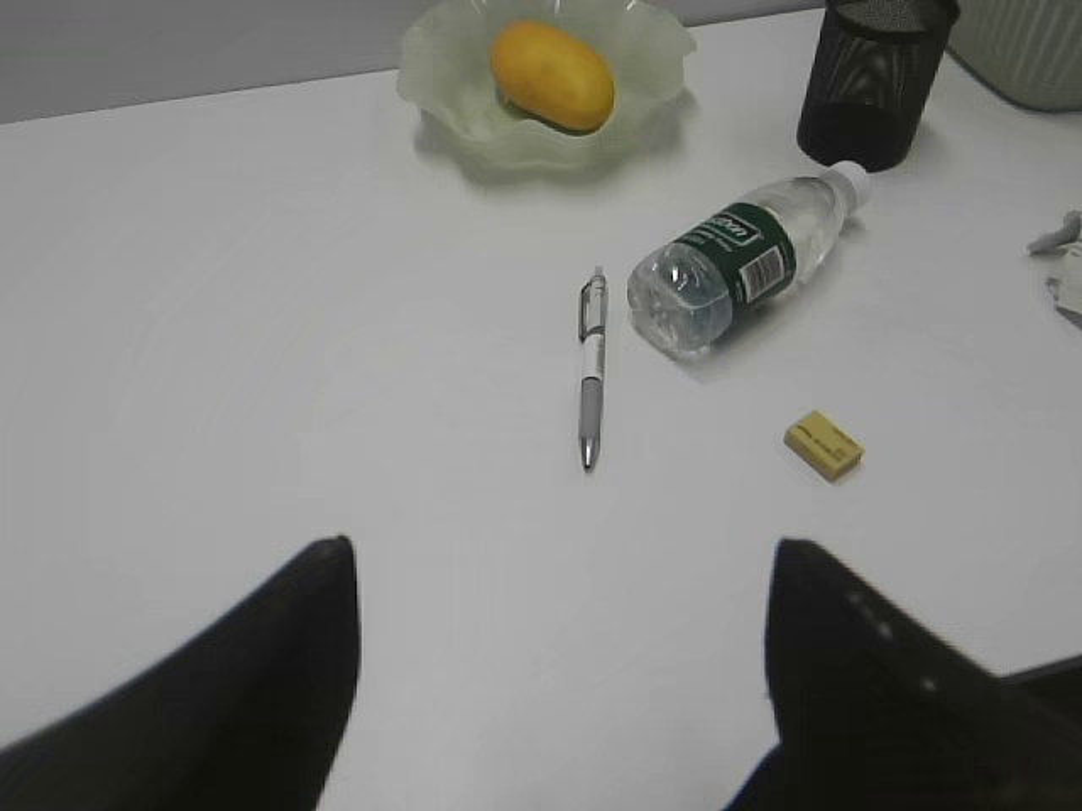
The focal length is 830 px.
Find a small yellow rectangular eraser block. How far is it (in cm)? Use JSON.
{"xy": [820, 443], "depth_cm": 41.6}
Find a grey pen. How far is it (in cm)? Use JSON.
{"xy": [595, 294], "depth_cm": 49.3}
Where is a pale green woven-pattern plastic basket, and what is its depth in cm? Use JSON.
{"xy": [1020, 46], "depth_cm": 60.6}
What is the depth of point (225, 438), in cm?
44.1
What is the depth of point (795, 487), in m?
0.413
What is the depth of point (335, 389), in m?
0.461
